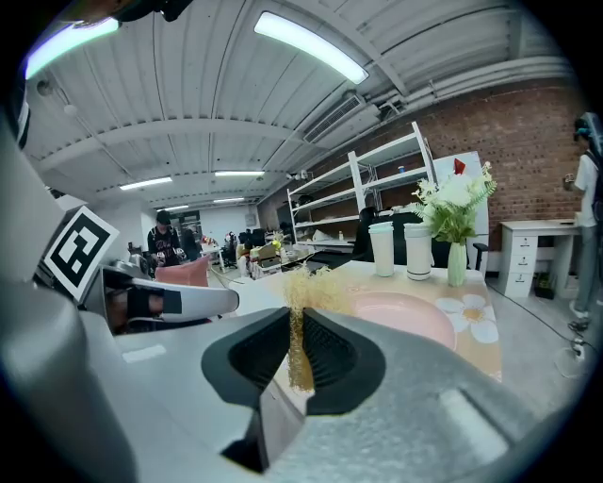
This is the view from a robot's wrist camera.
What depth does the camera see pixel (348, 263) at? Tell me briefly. About 69 cm.
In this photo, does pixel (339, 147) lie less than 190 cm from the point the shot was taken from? no
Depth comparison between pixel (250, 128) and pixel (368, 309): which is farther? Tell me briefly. Pixel (250, 128), I'd say.
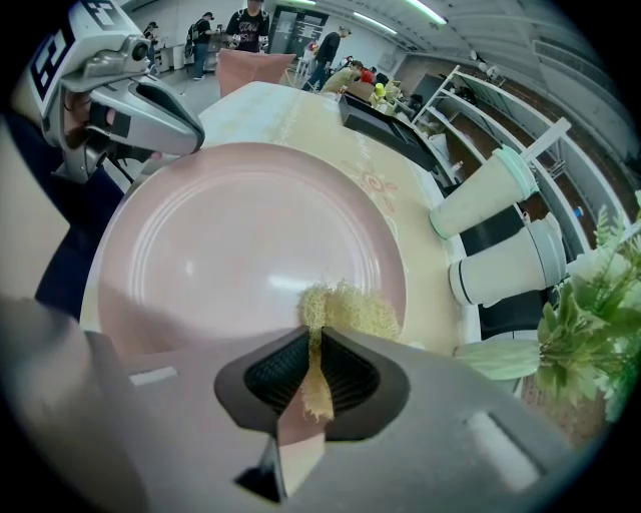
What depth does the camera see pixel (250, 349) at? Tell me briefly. About 9 cm.
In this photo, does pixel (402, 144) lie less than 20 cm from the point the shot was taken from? no
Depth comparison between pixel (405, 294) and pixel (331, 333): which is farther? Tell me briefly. Pixel (405, 294), I'd say.
